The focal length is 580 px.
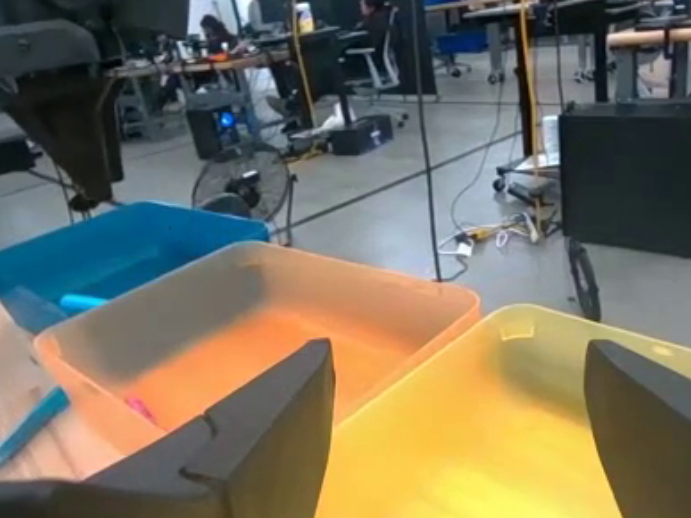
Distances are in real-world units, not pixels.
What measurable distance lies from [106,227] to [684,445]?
703 mm

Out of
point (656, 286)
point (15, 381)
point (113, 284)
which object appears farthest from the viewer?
point (656, 286)

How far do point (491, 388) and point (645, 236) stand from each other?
7.320 feet

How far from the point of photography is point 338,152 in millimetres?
5124

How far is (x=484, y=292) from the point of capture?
2342mm

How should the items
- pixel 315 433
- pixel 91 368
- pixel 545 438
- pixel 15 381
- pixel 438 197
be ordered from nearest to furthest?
pixel 315 433 < pixel 545 438 < pixel 91 368 < pixel 15 381 < pixel 438 197

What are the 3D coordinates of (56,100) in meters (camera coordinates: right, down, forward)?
(-0.158, -0.087, 0.337)

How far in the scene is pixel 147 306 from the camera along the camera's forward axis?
46.1 centimetres

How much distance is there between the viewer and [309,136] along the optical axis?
204.66 inches

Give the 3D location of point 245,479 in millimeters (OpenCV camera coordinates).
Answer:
(-10, 23, 62)

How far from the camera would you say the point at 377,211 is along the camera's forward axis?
3551mm

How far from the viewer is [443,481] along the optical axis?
30.4 centimetres

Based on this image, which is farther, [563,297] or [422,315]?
[563,297]

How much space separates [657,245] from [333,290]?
218.9 cm

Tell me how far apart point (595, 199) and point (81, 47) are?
2.359m

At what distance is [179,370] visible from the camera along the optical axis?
468mm

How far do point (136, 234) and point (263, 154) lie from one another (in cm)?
279.5

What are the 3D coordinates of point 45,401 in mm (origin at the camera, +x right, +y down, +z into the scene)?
(-219, 105, 448)

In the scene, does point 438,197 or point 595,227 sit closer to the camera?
point 595,227

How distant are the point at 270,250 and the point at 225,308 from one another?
0.062 meters

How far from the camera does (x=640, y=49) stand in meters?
2.338

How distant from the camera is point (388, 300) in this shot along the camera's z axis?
1.353 ft

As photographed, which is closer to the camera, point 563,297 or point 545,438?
point 545,438
